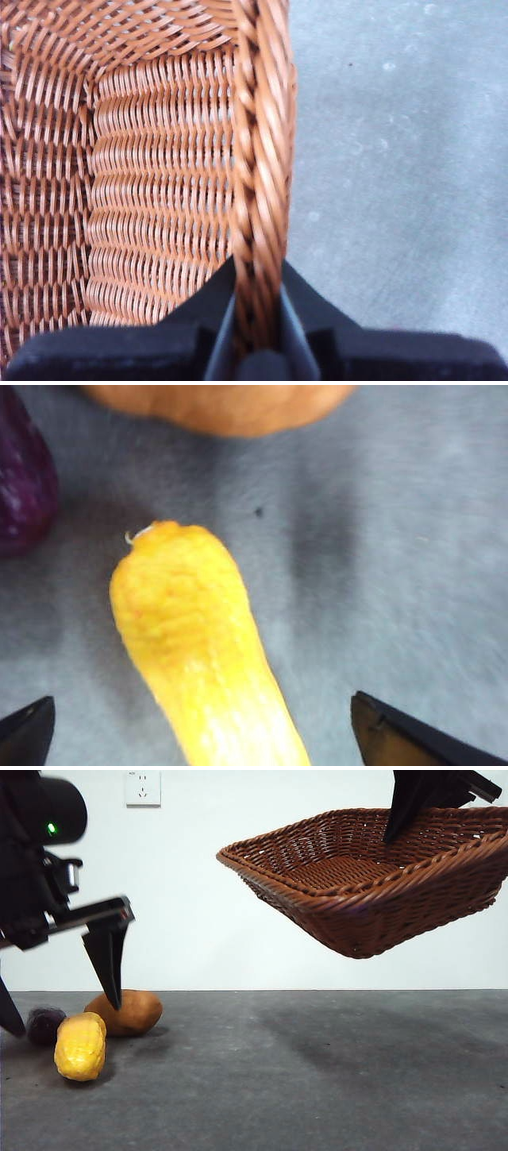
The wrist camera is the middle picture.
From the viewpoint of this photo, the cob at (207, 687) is 13.8 centimetres away.
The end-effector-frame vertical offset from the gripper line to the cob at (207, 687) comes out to 0.3 centimetres up.
